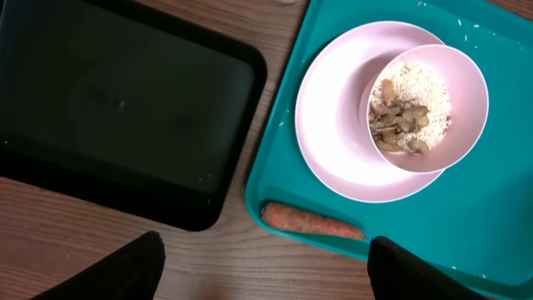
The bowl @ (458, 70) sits 28 centimetres from the gripper's fingertips.
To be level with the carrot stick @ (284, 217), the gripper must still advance 16 centimetres.
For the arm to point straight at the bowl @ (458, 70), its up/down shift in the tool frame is 3 centimetres up.
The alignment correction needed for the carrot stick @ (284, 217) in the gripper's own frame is 2 centimetres right and 12 centimetres down.
